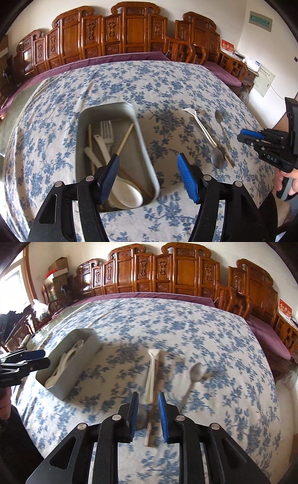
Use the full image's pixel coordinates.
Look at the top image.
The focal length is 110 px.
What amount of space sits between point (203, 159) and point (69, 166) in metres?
0.298

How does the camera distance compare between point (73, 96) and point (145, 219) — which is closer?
point (145, 219)

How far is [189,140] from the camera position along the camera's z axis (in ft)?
0.868

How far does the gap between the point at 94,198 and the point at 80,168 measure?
0.135m

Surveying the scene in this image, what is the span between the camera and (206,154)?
242 mm

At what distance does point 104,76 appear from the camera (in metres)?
0.432

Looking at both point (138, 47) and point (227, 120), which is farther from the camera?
point (138, 47)

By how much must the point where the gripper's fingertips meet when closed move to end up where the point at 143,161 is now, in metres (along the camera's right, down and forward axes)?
(-0.010, 0.035, 0.090)

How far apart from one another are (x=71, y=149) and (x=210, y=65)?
135.5 cm

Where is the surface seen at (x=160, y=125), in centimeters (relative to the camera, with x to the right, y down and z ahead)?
(3.0, -0.3, 28.6)

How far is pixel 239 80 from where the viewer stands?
0.942 metres

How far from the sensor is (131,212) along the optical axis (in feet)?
0.516

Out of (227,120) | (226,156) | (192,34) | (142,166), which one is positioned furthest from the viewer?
(192,34)

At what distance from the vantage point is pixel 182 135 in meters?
0.272

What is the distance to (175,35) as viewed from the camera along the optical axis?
973mm

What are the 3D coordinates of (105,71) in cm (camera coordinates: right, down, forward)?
(-20.0, -25.1, 45.8)

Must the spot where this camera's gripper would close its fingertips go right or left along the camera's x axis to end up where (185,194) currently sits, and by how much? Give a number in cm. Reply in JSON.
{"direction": "right", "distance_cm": 7.0}

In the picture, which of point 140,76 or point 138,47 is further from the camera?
point 138,47

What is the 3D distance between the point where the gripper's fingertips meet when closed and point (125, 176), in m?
0.101

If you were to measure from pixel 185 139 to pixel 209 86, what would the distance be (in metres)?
0.355

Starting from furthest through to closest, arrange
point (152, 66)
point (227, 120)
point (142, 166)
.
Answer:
point (152, 66) → point (227, 120) → point (142, 166)

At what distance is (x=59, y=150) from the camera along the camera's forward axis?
0.210 meters

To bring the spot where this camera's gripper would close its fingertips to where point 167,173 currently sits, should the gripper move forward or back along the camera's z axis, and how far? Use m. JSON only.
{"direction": "forward", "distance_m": 0.080}

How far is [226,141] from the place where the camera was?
271 millimetres

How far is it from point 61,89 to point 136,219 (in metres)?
0.521

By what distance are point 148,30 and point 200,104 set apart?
109.4cm

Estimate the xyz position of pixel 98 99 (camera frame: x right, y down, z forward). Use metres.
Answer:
(-0.157, -0.084, 0.328)
